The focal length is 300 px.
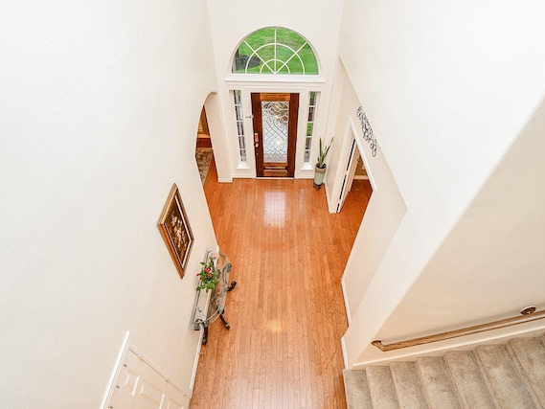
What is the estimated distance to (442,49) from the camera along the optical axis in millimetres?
1759

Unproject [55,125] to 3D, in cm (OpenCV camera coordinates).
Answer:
(-98, -35, 134)

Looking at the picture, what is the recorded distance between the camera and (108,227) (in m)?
1.76

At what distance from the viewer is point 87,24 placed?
154cm

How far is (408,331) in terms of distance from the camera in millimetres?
2720

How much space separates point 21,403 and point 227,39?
4524 millimetres

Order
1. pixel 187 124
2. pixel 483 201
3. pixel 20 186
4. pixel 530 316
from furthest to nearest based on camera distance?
pixel 187 124, pixel 530 316, pixel 483 201, pixel 20 186

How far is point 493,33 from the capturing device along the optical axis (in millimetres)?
1345

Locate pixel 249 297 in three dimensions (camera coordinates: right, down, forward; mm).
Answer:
(-341, 1378, 4382)

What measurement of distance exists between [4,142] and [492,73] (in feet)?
6.73

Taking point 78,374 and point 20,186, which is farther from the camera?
point 78,374

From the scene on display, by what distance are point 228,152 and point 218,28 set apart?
7.15 ft

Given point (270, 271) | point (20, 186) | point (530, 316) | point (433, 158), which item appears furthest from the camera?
point (270, 271)

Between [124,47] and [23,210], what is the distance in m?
1.24

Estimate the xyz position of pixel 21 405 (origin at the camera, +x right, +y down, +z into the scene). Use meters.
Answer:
(-1.03, 0.82, 1.22)

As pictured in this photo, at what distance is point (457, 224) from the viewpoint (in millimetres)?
1570

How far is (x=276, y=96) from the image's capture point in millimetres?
5086

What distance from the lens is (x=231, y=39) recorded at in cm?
435

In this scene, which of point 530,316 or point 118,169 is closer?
point 118,169

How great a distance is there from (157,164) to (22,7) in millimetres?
1362

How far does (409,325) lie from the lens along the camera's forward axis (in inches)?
102

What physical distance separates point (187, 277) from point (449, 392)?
287 centimetres

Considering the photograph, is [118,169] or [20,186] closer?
[20,186]
